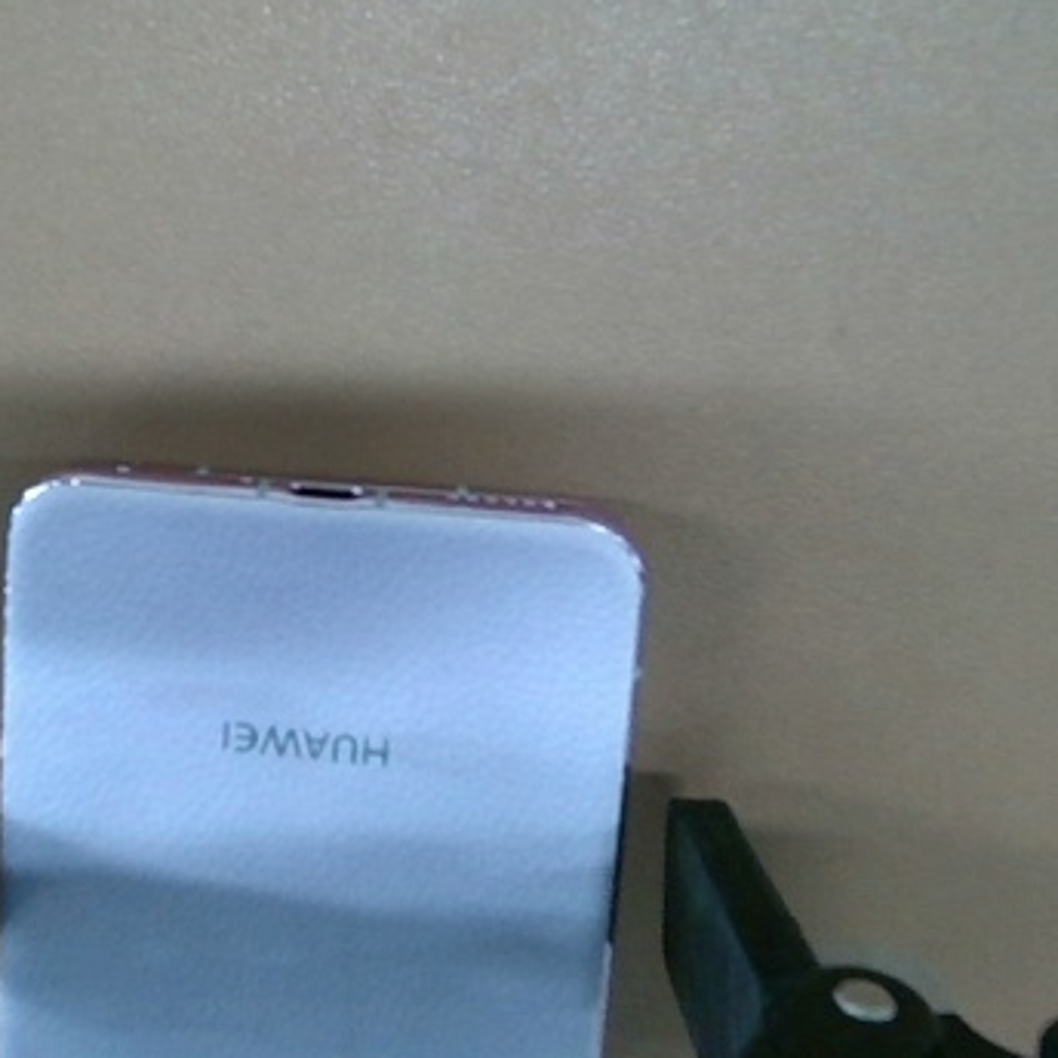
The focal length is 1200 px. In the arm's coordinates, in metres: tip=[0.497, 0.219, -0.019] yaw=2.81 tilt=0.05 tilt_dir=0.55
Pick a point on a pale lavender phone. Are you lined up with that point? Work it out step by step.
Pale lavender phone: pixel (324, 795)
Where the gripper would land: (316, 826)
Gap right in the image ≈ 0.003 m
Gap up in the image ≈ 0.016 m
Image right, in the arm's axes = (cos(yaw), sin(yaw)) = (cos(2.81), sin(2.81)) = (-0.946, 0.326)
Image up, in the arm's axes = (-sin(yaw), cos(yaw)) = (-0.326, -0.946)
Move = gap right × image right + gap up × image up = 0.003 × (-0.946, 0.326) + 0.016 × (-0.326, -0.946) = (-0.008, -0.014) m
New position = tip + move = (0.497, 0.219) + (-0.008, -0.014) = (0.489, 0.205) m
Length of the move = √((-0.008)² + (-0.014)²) = 0.016 m
Lined up (within 0.02 m)? 0.016 < 0.02, so yes
